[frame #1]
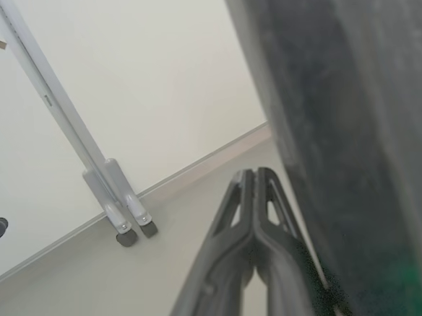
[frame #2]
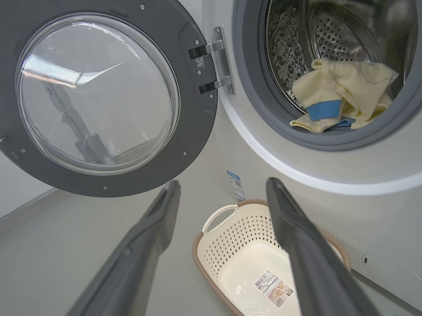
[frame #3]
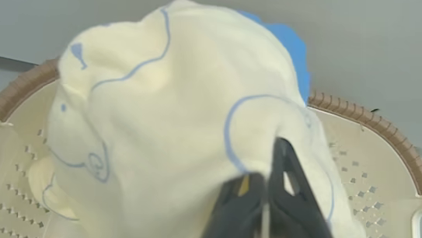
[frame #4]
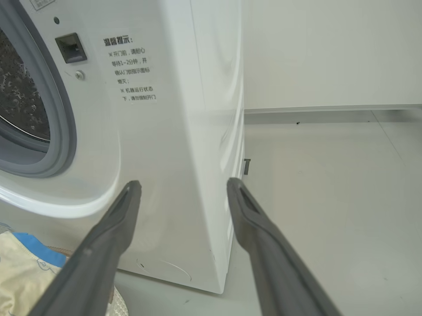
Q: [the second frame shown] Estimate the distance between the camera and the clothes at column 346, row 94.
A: Maybe 36.8 centimetres.
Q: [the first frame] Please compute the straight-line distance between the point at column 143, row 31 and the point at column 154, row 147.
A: It's about 35.9 centimetres.
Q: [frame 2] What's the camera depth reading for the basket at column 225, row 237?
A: 55.3 centimetres from the camera.
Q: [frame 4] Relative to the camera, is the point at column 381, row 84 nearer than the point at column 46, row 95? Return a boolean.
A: false
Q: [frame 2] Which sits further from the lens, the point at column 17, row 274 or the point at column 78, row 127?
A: That's the point at column 17, row 274.
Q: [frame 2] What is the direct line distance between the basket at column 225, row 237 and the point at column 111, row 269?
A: Straight line: 52.4 centimetres.
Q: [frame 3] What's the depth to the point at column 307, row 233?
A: Depth: 7.1 centimetres.
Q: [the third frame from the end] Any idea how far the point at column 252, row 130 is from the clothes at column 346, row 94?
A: Looks like 21.2 centimetres.
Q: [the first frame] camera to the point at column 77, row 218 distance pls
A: The point at column 77, row 218 sits about 116.4 centimetres away.
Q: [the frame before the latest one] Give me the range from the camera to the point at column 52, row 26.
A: About 30.2 centimetres from the camera.
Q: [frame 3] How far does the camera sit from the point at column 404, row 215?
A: Roughly 26.8 centimetres from the viewpoint.
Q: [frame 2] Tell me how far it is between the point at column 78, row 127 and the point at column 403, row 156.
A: I'd say 53.8 centimetres.
